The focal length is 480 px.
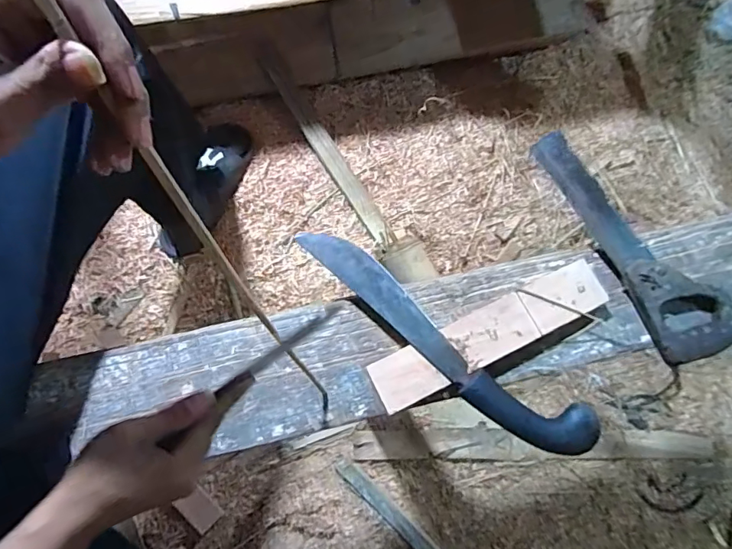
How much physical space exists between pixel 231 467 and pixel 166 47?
825mm

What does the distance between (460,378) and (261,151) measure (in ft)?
2.088

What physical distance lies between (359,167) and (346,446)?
0.570 metres

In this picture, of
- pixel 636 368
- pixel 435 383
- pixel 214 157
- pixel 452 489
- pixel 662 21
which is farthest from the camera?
pixel 662 21

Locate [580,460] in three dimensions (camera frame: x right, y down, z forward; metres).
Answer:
(0.447, 0.388, 1.018)

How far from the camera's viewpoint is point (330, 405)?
50.4 cm

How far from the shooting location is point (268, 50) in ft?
3.068

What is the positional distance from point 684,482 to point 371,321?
90.0cm

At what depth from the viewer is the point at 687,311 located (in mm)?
568

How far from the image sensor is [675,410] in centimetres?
107.1

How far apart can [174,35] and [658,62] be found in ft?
3.905

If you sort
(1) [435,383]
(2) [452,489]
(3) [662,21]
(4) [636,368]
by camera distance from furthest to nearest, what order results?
(3) [662,21] > (4) [636,368] > (2) [452,489] > (1) [435,383]

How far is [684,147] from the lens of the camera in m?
1.230

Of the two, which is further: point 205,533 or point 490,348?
point 205,533

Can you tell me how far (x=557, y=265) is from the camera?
56.2 centimetres

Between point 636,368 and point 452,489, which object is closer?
point 452,489

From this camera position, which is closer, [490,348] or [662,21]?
[490,348]

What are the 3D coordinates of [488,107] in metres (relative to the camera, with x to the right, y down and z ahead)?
(0.262, -0.359, 1.044)

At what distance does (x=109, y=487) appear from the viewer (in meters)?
0.342

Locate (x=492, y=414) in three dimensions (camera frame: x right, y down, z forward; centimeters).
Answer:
(12.7, 14.2, 49.3)

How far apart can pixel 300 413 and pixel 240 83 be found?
699mm

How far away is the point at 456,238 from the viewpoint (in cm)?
97.6

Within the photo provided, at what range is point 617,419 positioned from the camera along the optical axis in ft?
3.464
